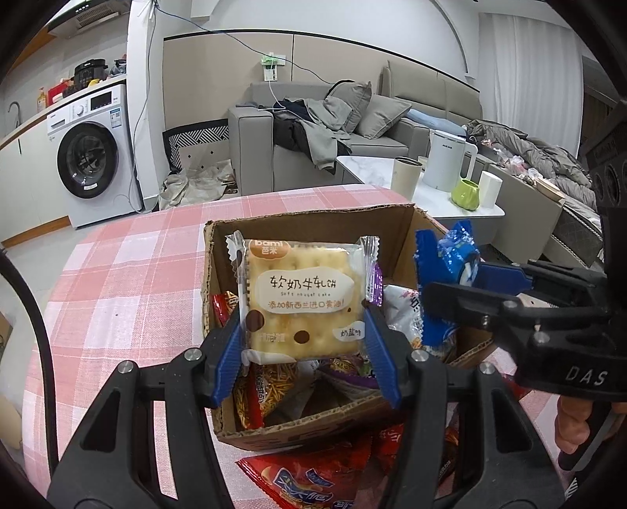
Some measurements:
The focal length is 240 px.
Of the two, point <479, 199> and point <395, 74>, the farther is point <395, 74>.
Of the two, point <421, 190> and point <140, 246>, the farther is point <421, 190>.
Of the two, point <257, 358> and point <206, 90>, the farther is point <206, 90>.
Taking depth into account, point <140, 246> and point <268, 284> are seventeen inches apart.
